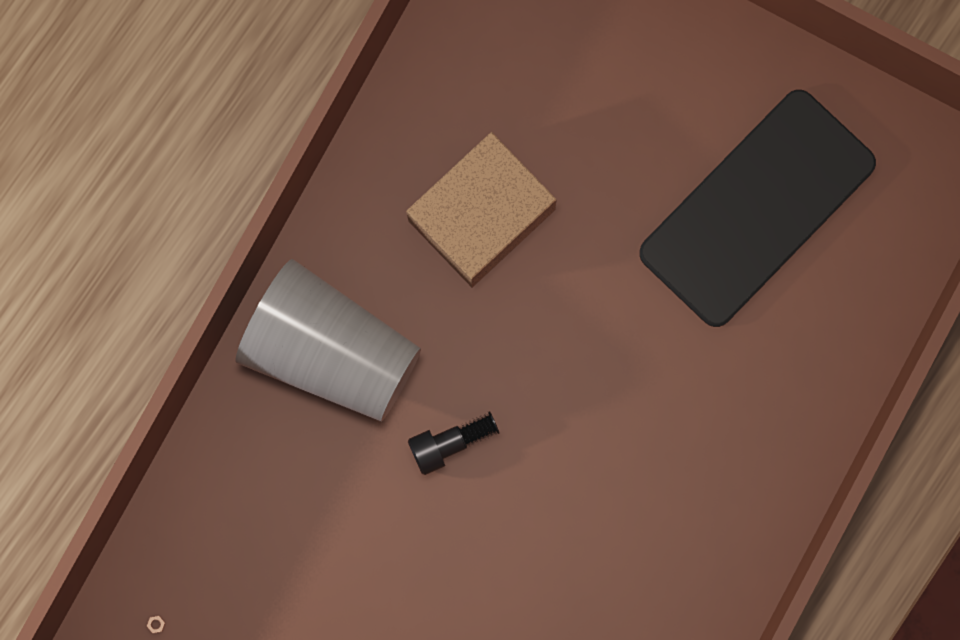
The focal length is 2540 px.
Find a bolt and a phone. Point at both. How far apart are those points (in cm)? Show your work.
Bolt: pixel (448, 442), depth ≈ 156.4 cm
Phone: pixel (757, 208), depth ≈ 159.3 cm
Offset in the image plane ≈ 24.2 cm
Depth offset = 159.3 - 156.4 = 2.9 cm
Straight-line distance = sqrt(offset in the image plane^2 + depth offset^2) = sqrt(24.2^2 + 2.9^2) = 24.4 cm
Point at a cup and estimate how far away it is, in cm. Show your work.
Pixel: (326, 344)
Edge pixels: (257, 307), (403, 386)
Apparent size = sqrt((403 - 257)^2 + (386 - 307)^2) = 166 px
Actual size ≈ 10.0 cm
Distance = focal length * actual size / apparent size = 2540 * 10.0 / 166 = 153.0 cm
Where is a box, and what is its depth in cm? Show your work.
Pixel: (481, 209)
Edge pixels: (437, 251), (525, 168)
Apparent size = sqrt((525 - 437)^2 + (251 - 168)^2) = 121 px
Actual size ≈ 7.5 cm
Distance = focal length * actual size / apparent size = 2540 * 7.5 / 121 = 157.4 cm
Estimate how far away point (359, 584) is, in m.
1.573
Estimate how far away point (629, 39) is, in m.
1.615
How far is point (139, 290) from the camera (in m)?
1.600
